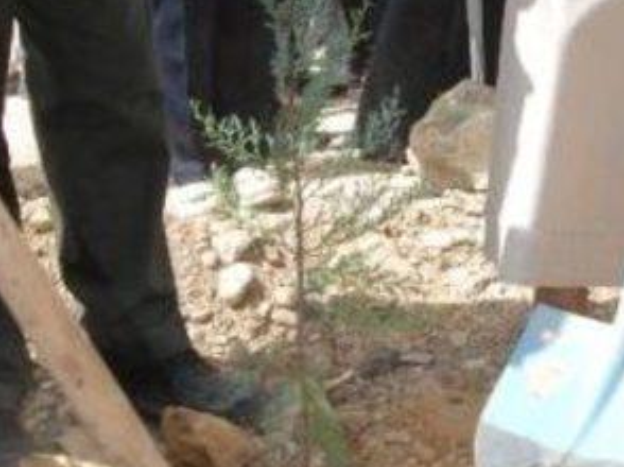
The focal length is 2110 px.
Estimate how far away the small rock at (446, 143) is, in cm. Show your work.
Endpoints: (464, 80), (464, 193)
True size ≈ 27.5 cm
Size in pixels = 193 − 80 = 113 px
Distance = focal length × true size ÷ size in pixels = 2110 × 27.5 ÷ 113 = 513.5 cm
